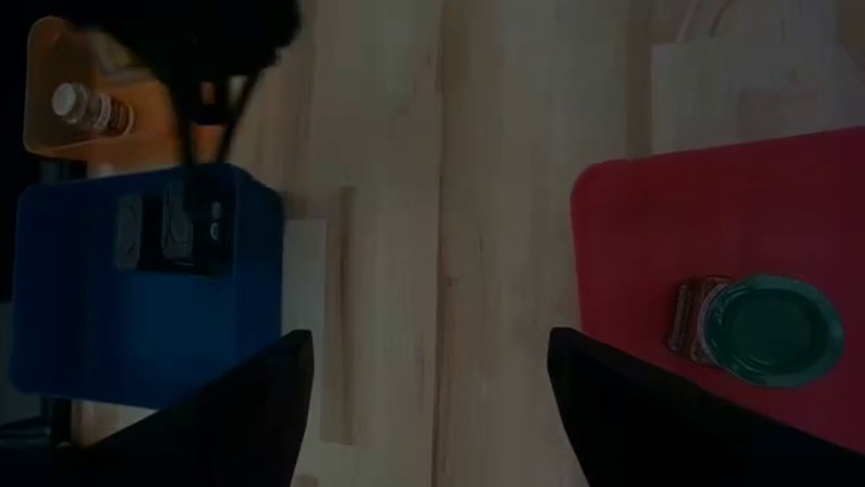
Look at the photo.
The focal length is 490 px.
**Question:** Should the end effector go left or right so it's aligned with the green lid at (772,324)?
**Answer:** right

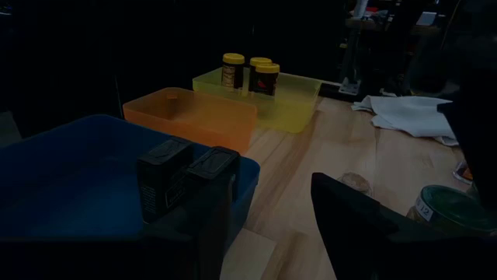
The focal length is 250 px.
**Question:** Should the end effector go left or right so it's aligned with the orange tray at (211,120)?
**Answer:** left

